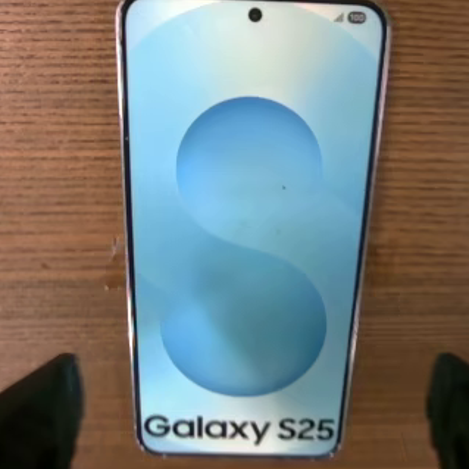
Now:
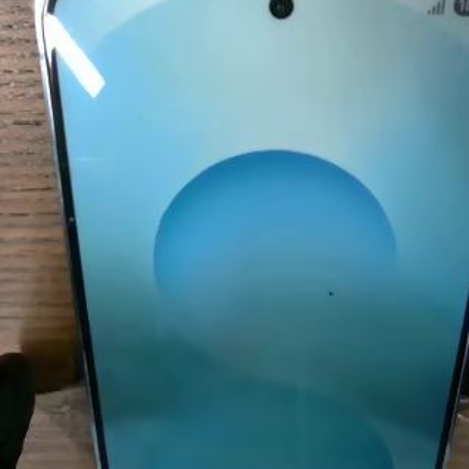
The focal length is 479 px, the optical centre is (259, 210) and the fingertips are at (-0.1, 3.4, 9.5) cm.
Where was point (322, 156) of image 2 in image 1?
[279, 101]
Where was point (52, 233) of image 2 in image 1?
[108, 153]
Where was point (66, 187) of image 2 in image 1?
[124, 119]
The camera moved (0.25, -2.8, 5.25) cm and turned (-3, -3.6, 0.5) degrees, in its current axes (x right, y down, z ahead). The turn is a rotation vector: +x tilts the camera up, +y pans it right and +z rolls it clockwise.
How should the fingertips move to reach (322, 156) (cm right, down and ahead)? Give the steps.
Same point in image 1: (279, 101)
Lens distortion: small
Without the rotation = (279, 101) rotated by (3, 3.6, -0.5) degrees = (309, 73)
Shift in y = 73 - 156 = -83 px
Pixels from centre = 73 - 210 = -137 px
Depth = (focal length * move down - pixels from centre * move ahead) / shift = (479 * (-2.8) - (-137) * 5.25) / (-83) = (-1341.2 - (-719.25)) / (-83) = -621.95 / (-83) = 7.5 cm
Right of the camera = (x - centre x) * depth / focal length = (322 - 259) * 7.5 / 479 = 1.0 cm
Down from the camera = (y - centre y) * depth / focal length = (156 - 210) * 7.5 / 479 = -0.8 cm
Offset = (right, down, depth) - fingertips = (1.0, -0.8, 7.5) - (-0.1, 3.4, 9.5) = (1.1, -4.2, -2.0) cm
Between the fingers? no
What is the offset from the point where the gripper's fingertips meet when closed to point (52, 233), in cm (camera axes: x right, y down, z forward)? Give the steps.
Same point in image 1: (108, 153)
Lens distortion: small
Without the rotation = (108, 153) rotated by (3, 3.6, -0.5) degrees = (139, 130)
Shift in y = 130 - 233 = -103 px
Pixels from centre = 130 - 210 = -80 px
Depth = (focal length * move down - pixels from centre * move ahead) / shift = (479 * (-2.8) - (-80) * 5.25) / (-103) = (-1341.2 - (-420)) / (-103) = -921.2 / (-103) = 8.9 cm
Right of the camera = (x - centre x) * depth / focal length = (52 - 259) * 8.9 / 479 = -3.8 cm
Down from the camera = (y - centre y) * depth / focal length = (233 - 210) * 8.9 / 479 = 0.4 cm
Offset = (right, down, depth) - fingertips = (-3.8, 0.4, 8.9) - (-0.1, 3.4, 9.5) = (-3.7, -3.0, -0.6) cm
Between the fingers? no
